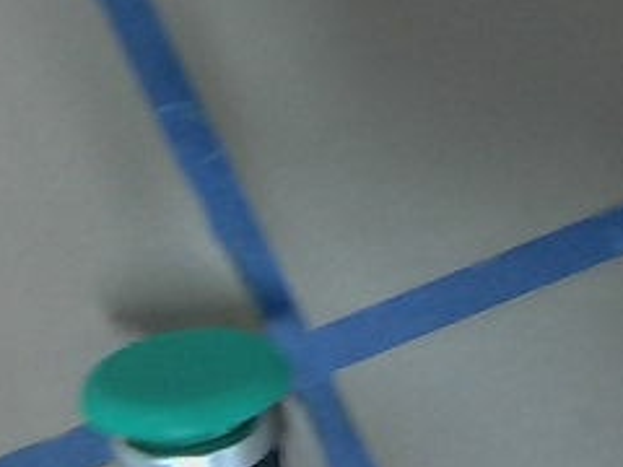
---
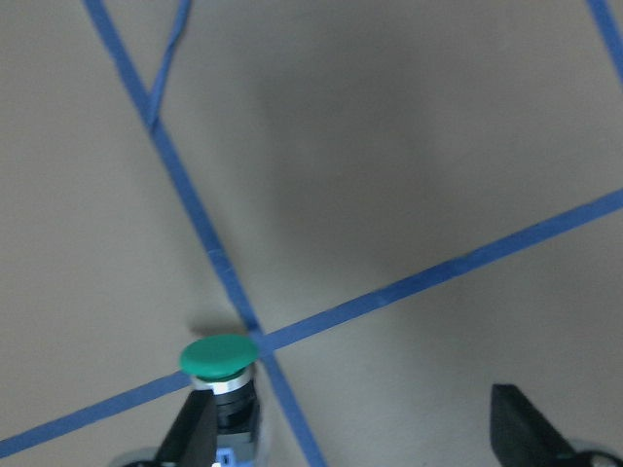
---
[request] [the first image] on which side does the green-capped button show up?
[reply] left
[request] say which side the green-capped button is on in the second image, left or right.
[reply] left
